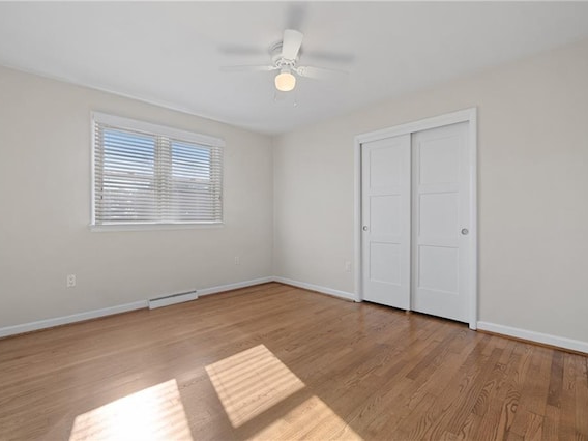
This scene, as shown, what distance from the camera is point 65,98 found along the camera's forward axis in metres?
2.99

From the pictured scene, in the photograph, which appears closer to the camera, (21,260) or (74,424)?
(74,424)

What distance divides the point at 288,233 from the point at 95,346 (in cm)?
304

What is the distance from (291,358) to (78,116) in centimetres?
333

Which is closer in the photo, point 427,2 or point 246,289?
point 427,2

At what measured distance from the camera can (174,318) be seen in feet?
10.6

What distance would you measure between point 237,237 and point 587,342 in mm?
4011

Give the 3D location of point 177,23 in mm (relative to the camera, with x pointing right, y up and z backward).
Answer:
(-879, 1483, -2143)

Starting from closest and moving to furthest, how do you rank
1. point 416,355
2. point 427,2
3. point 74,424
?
point 74,424 < point 427,2 < point 416,355

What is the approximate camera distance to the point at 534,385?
1.98m

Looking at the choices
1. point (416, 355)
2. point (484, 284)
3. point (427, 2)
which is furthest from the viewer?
point (484, 284)

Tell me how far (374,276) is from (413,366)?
1.67 meters

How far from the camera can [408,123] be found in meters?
3.44

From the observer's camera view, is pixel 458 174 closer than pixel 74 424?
No

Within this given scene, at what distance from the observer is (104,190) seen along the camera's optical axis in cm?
325

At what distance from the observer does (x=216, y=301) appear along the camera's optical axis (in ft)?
12.7

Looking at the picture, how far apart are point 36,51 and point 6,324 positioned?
253 cm

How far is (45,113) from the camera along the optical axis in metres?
2.87

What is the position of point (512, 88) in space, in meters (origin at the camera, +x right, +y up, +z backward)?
(2.03, 1.23, -2.76)

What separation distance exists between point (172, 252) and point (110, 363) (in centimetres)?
180

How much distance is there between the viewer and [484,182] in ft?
9.56

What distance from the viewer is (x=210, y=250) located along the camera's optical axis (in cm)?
427

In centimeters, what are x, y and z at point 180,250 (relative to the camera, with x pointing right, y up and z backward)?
(-157, -41, -394)
